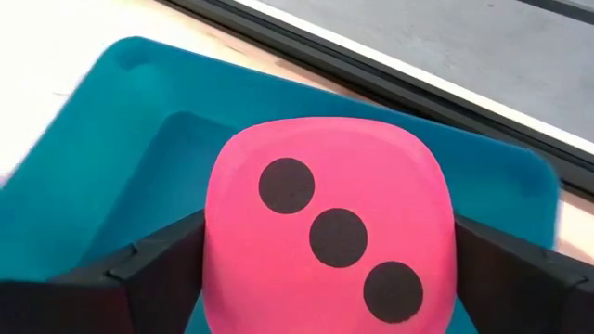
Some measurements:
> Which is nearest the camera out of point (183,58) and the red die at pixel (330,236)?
Looks like the red die at pixel (330,236).
